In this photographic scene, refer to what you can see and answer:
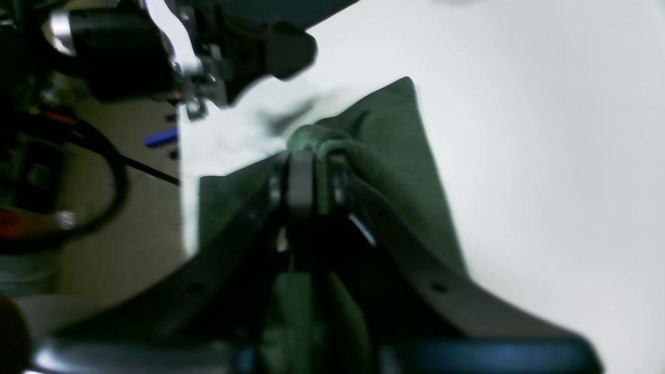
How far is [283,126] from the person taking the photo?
285 mm

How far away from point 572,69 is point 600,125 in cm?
4.8

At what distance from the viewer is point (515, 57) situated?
0.223 meters

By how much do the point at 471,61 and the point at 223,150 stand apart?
0.251 m

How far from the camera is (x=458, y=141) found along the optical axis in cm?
21.7

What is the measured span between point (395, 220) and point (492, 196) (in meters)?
0.148

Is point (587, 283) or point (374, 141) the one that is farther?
point (374, 141)

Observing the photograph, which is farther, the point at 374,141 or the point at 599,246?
the point at 374,141

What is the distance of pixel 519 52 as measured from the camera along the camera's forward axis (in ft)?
0.731

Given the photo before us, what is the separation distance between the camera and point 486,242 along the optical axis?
190mm

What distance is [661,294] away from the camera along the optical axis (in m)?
0.153

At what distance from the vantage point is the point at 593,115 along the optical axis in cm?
19.2

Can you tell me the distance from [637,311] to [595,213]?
5.6cm

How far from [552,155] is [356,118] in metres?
0.148

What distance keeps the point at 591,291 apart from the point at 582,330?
0.074 feet

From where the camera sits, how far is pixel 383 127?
0.797 ft

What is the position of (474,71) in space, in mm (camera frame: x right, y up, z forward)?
(116, 94, 231)

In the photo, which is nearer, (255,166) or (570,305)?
(570,305)

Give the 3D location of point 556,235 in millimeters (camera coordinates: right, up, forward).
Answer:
(141, -30, 178)

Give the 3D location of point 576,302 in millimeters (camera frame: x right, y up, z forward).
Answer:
(143, -67, 165)

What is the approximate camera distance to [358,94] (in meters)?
0.264
